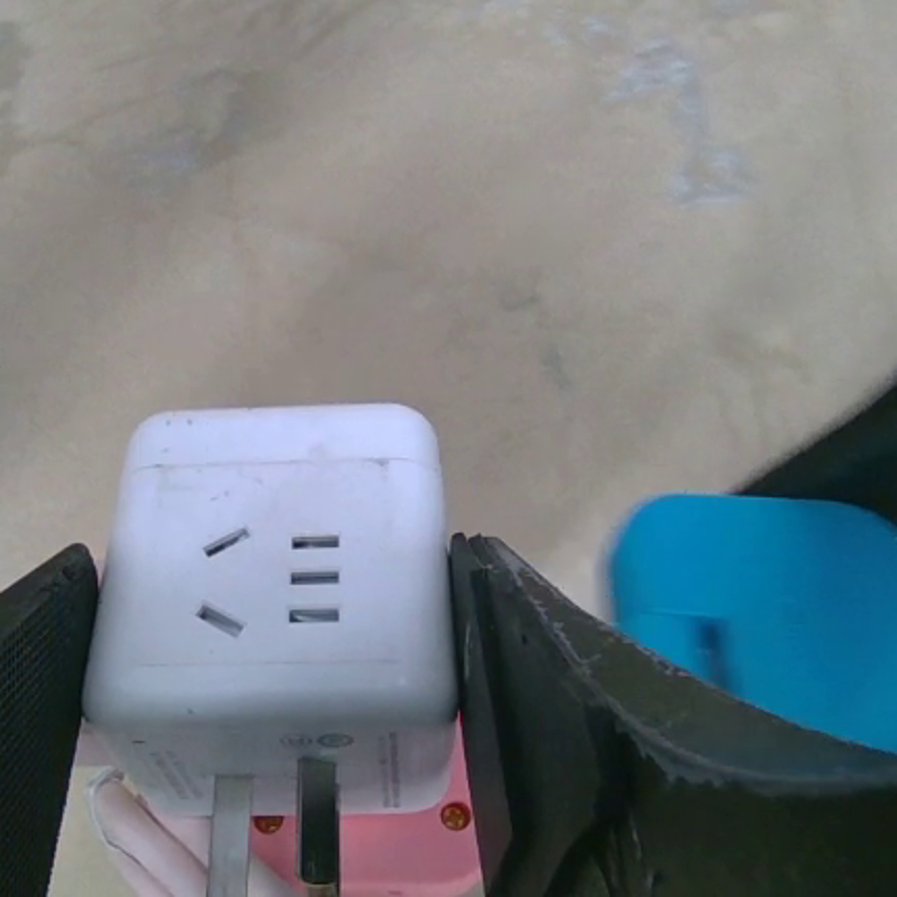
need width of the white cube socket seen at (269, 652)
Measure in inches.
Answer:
About 2.1 in, judging by the image.
